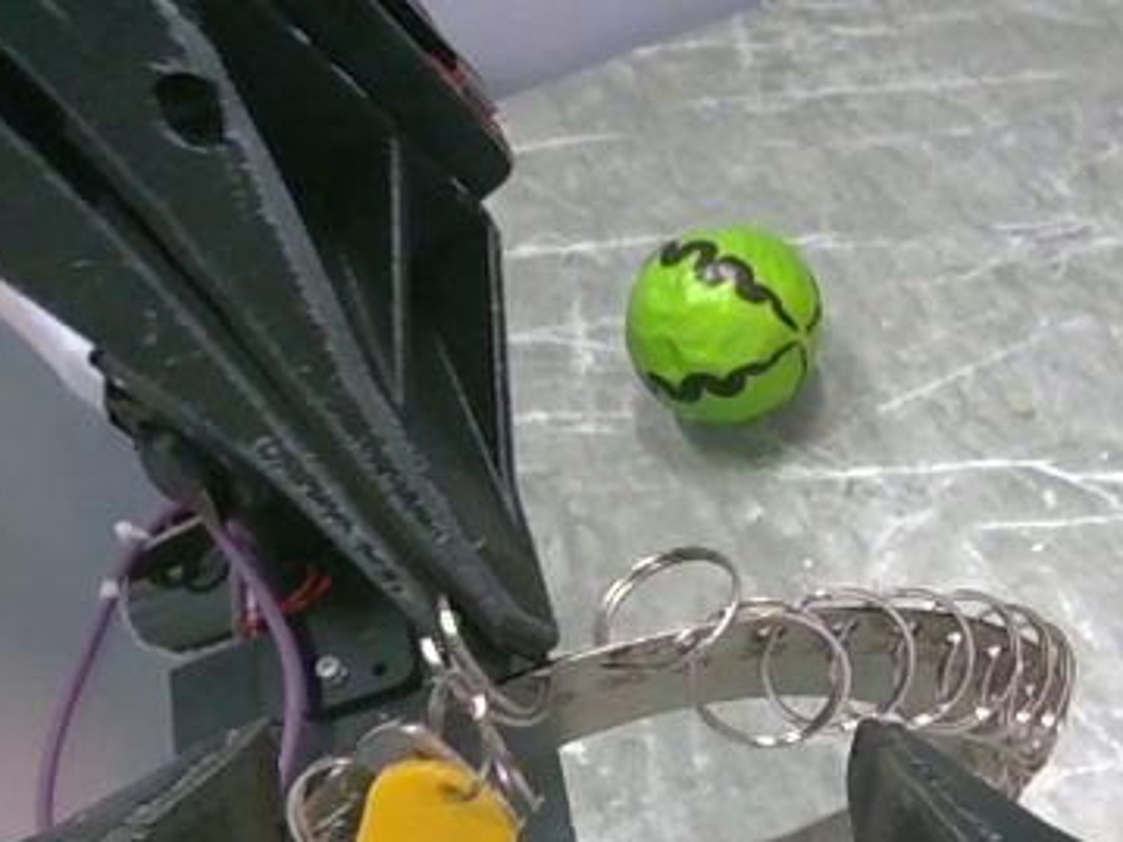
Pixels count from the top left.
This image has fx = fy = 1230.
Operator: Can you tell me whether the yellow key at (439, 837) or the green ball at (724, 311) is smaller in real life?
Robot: The yellow key
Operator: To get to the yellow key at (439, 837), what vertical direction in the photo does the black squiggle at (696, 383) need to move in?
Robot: Down
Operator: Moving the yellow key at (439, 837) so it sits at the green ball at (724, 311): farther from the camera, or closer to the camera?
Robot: Farther
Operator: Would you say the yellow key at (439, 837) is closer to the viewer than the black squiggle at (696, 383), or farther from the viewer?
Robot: Closer
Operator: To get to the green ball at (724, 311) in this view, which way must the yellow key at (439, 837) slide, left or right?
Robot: Right
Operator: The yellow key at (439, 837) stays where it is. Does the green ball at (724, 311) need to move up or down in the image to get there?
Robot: Down
